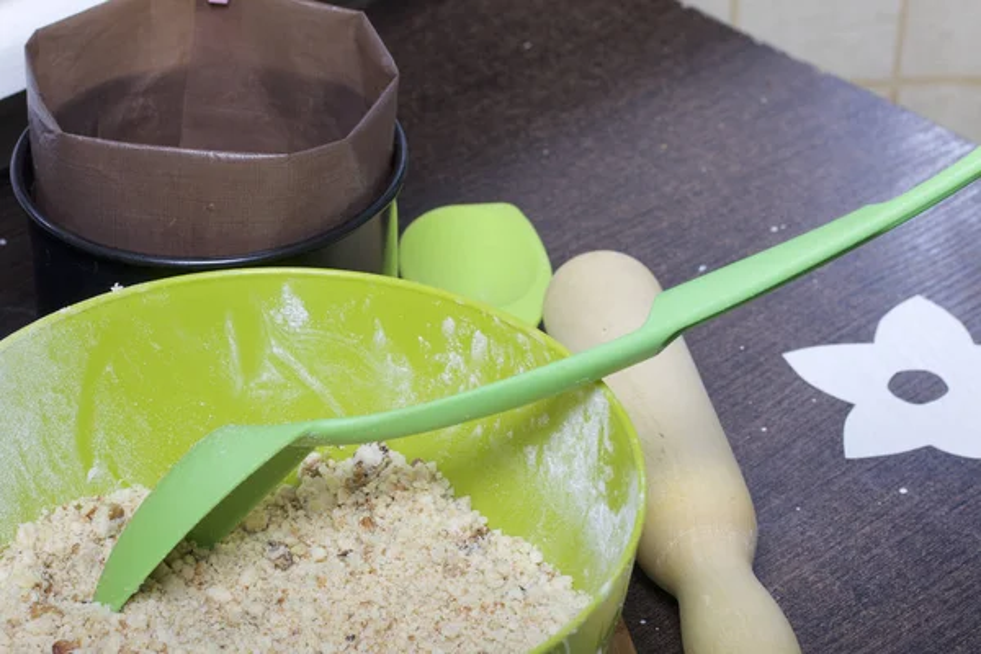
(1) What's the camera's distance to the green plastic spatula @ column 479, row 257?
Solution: around 32.8 inches
